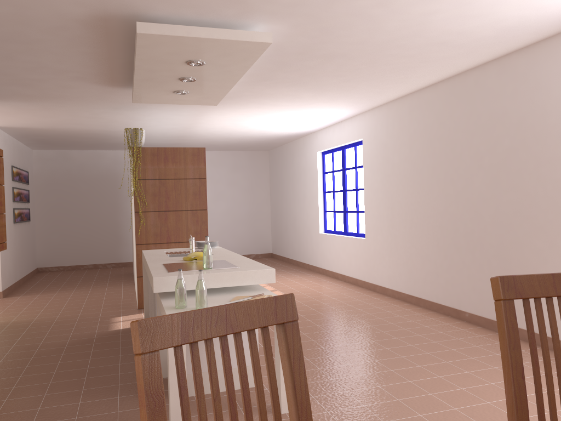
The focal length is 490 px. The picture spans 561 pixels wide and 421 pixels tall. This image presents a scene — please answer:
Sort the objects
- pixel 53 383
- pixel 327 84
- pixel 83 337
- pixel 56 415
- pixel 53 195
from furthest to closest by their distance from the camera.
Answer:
pixel 53 195 → pixel 327 84 → pixel 83 337 → pixel 53 383 → pixel 56 415

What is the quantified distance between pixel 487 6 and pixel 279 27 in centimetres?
139

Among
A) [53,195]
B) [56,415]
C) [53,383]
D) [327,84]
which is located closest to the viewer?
[56,415]

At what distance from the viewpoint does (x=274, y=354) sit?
4017mm

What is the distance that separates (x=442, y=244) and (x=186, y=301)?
330 centimetres

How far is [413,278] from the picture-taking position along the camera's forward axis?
5.80 metres

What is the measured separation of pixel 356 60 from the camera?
4315mm

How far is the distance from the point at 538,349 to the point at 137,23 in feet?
12.8

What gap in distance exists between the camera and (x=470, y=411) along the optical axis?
2.84 metres

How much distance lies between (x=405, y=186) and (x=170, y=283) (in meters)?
3.63

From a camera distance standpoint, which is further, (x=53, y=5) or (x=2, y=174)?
(x=2, y=174)

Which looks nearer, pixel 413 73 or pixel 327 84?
pixel 413 73

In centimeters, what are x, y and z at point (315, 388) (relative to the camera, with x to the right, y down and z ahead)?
(24, 119, 326)

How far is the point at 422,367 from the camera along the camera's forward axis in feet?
11.9

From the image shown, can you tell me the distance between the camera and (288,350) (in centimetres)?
96

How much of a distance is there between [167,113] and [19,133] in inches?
116

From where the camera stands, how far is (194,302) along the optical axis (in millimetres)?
3050

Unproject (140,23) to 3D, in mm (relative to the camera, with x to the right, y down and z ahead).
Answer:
(-890, -1186, 3089)

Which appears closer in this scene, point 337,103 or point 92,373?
point 92,373

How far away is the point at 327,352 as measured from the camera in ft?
13.3

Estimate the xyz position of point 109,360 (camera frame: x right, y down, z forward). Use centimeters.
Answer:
(-141, 124, 401)

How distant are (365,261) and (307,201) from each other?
7.90 feet

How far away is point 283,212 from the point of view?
10492 mm
